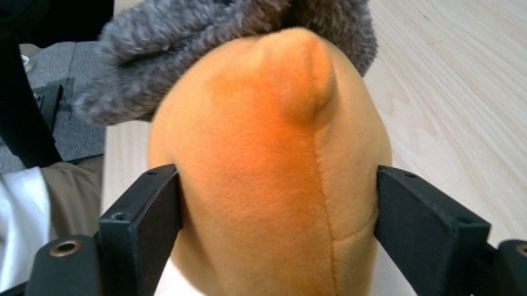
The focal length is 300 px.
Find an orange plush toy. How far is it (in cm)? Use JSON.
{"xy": [269, 135], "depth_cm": 7.8}
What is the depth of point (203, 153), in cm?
10.4
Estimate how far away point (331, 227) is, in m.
0.083
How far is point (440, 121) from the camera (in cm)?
24.1
